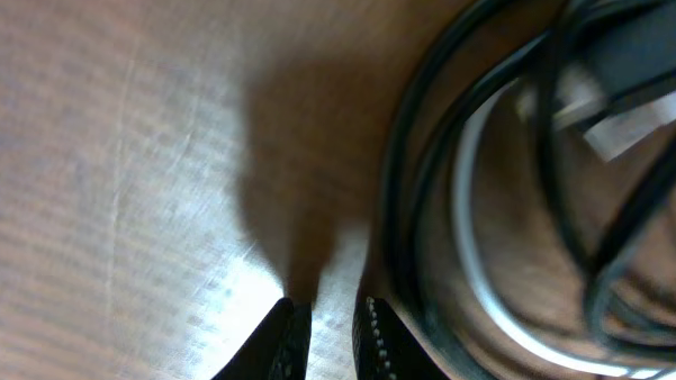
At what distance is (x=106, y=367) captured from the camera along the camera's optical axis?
10.7 cm

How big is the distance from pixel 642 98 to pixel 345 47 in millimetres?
55

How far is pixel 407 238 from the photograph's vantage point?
0.301ft

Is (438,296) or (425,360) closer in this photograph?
(425,360)

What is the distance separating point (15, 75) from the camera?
7.6 centimetres

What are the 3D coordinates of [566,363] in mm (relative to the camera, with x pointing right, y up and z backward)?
(67, -51, -107)

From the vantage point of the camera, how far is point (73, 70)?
7.6cm

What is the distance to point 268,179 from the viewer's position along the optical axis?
0.281 feet

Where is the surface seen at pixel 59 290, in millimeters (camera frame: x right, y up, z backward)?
(-76, -27, -97)

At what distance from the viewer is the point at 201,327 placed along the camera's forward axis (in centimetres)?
10.2

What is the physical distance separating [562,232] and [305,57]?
7.3cm

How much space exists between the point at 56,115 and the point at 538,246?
0.12 meters

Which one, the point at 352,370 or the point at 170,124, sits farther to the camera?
the point at 352,370

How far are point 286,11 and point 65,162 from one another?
62 mm

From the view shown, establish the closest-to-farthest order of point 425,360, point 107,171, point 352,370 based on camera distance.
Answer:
point 425,360, point 107,171, point 352,370

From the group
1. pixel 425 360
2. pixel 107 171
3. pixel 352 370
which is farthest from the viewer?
pixel 352 370

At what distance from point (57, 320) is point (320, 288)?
0.07 m

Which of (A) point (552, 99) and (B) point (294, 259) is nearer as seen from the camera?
(A) point (552, 99)

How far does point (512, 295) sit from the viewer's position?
99 millimetres

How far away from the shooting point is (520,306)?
0.329ft

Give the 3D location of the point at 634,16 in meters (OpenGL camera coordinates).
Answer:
(0.052, 0.031, -0.065)

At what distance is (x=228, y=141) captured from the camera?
82 mm

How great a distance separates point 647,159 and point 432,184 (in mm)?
50
